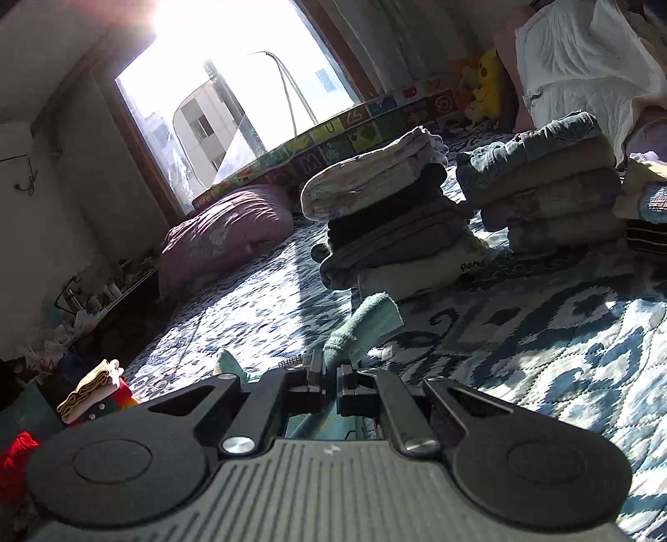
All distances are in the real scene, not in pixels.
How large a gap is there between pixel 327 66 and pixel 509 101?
102.9 cm

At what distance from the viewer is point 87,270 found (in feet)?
5.476

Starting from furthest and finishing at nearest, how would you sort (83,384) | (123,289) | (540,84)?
1. (123,289)
2. (540,84)
3. (83,384)

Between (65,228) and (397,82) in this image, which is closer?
(397,82)

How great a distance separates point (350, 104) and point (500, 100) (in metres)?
0.855

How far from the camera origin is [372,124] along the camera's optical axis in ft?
5.115

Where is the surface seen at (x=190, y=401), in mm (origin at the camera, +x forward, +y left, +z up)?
(72, 37, -32)

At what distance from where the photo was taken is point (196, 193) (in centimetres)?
178.1

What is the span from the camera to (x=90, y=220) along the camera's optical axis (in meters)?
1.852

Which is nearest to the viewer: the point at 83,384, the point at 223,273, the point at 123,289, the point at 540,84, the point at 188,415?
the point at 188,415

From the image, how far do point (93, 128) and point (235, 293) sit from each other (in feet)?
6.298

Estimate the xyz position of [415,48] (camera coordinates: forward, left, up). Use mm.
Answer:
(1309, -477, 1288)

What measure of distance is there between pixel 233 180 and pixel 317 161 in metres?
0.506

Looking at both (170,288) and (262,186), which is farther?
(262,186)

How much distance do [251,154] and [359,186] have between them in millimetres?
1449

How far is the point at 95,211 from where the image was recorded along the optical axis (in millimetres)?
1824

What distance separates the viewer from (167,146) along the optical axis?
167.1cm

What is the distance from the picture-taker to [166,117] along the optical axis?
1.607 m

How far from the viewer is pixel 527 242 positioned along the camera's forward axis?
364 millimetres

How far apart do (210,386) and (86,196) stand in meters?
2.581

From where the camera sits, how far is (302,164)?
5.489 feet

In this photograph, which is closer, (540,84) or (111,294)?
(540,84)

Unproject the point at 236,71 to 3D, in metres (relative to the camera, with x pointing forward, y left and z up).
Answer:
(1.501, 0.558, 1.266)
